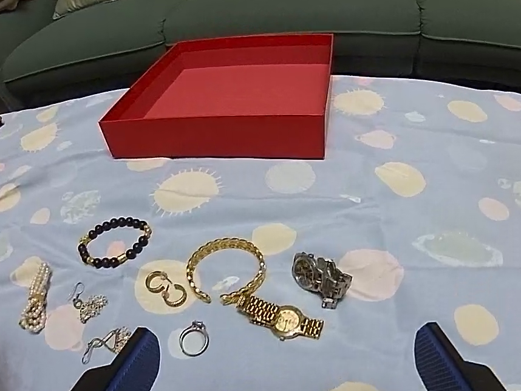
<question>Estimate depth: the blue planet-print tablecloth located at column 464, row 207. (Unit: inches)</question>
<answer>The depth is 11.8 in.</answer>
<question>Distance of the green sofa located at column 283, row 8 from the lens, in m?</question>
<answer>0.878 m from the camera.</answer>
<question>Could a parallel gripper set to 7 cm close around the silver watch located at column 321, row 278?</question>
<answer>Yes.</answer>
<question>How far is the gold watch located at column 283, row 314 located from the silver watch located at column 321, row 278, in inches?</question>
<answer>Roughly 1.4 in.</answer>
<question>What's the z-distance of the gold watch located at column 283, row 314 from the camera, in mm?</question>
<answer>About 242 mm from the camera.</answer>
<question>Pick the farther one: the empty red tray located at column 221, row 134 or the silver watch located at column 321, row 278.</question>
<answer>The farther one is the empty red tray.</answer>
